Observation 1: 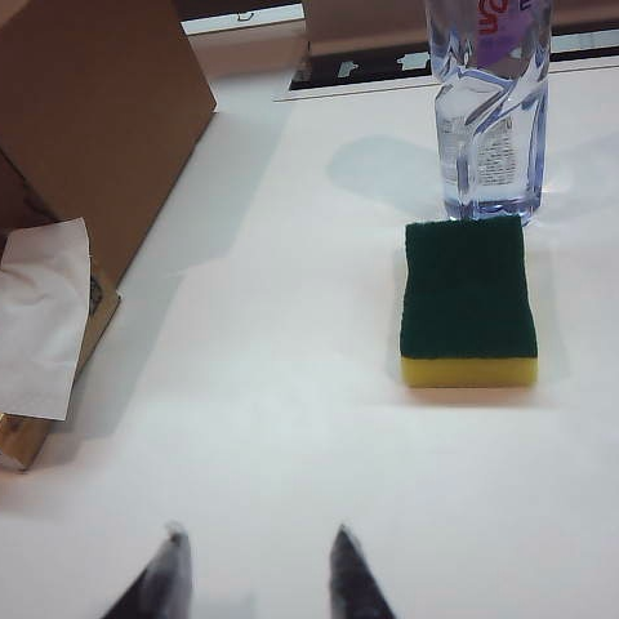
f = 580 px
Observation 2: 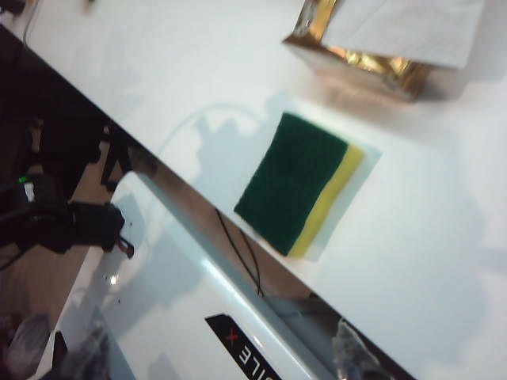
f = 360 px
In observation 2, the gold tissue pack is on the right.
